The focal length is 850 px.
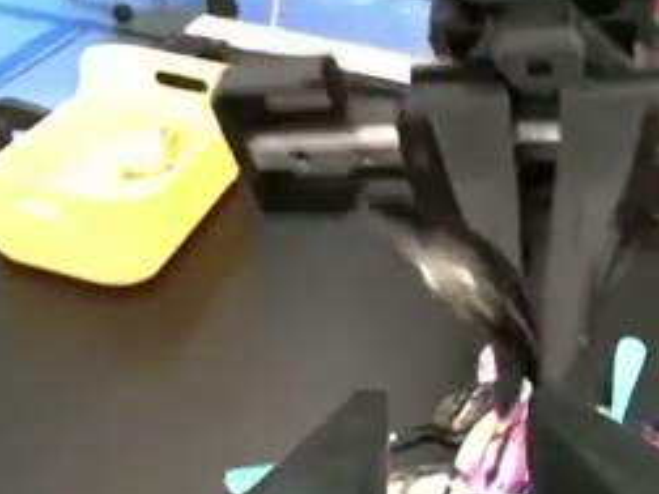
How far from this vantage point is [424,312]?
0.56 metres

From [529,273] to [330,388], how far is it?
31.4 centimetres

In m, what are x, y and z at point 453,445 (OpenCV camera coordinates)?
(0.070, 0.111, 0.467)

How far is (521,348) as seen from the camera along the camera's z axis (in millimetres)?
185

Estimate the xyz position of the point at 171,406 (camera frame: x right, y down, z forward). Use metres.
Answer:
(-0.088, 0.090, 0.479)

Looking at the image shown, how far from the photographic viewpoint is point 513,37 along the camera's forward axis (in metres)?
0.21

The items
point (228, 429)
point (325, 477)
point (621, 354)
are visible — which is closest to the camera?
point (325, 477)

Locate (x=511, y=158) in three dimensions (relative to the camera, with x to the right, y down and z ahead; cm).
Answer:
(4.5, -2.2, 20.7)

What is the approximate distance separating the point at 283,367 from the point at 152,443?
3.61 inches

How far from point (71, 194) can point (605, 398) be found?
0.34 m

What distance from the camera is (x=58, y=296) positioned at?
549 mm

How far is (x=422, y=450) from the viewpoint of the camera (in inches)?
18.27

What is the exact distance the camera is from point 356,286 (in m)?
0.58

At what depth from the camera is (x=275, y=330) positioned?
0.54m

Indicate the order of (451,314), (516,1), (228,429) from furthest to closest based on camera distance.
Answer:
(451,314) > (228,429) > (516,1)

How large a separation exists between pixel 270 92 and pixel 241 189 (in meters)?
0.43

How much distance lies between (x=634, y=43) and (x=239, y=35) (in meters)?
0.71

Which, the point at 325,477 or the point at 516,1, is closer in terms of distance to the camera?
the point at 325,477

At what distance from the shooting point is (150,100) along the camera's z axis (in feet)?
2.24

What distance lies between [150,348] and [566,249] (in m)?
0.37

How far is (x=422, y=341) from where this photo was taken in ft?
1.76

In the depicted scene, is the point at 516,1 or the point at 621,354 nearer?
the point at 516,1

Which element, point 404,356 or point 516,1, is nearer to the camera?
point 516,1
